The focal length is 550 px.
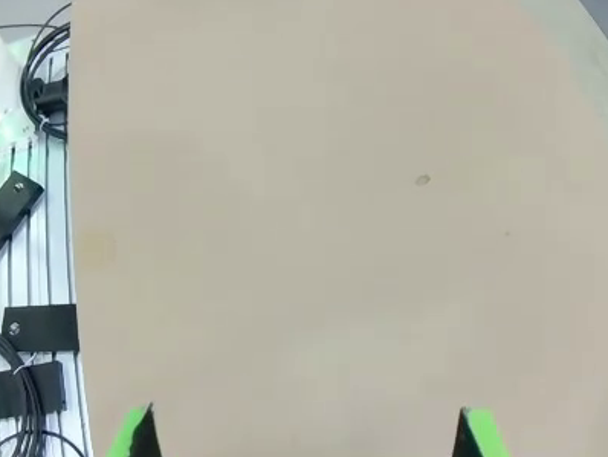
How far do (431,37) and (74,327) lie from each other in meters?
0.553

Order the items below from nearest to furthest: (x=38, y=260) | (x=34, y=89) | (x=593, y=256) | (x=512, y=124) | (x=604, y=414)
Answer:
(x=604, y=414) < (x=593, y=256) < (x=512, y=124) < (x=38, y=260) < (x=34, y=89)

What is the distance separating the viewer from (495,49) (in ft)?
2.007

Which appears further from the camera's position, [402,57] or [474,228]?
[402,57]

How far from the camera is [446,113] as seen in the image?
566 mm

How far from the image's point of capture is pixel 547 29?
184.5 centimetres

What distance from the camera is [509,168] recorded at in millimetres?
537

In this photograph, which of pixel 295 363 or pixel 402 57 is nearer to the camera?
pixel 295 363

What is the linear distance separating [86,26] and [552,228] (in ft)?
2.008

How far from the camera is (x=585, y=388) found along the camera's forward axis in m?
0.437

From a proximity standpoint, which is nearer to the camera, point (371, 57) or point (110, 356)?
point (110, 356)

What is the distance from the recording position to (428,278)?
487mm

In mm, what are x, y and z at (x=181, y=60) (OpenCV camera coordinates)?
(-142, -200, 612)

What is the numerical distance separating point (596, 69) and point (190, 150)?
5.842 feet

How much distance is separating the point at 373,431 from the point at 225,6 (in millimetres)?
527

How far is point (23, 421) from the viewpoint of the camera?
0.554m

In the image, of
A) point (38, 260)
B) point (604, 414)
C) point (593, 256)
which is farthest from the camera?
point (38, 260)

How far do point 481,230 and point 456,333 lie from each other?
0.107 meters

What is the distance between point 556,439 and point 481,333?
11.9cm

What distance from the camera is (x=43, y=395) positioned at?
1.877 feet

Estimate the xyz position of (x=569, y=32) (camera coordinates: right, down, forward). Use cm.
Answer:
(102.2, -76.5, 184.7)

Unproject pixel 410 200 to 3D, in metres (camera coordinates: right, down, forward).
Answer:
(0.103, -0.027, 0.521)

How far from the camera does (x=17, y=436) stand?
1.806ft
